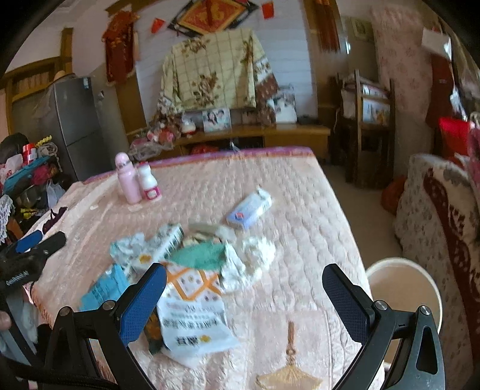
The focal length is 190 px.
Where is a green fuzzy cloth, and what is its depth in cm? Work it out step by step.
Position in the image: (207, 256)
Endpoints: (173, 252), (225, 258)
Apparent size = sqrt((225 - 173)^2 + (258 - 252)^2) = 52 px
Real size: about 8.0 cm
Depth = focal length * real size / apparent size = 190 * 8.0 / 52 = 29.2 cm
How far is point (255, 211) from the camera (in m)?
0.383
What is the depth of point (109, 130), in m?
1.697
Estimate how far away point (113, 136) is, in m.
1.750
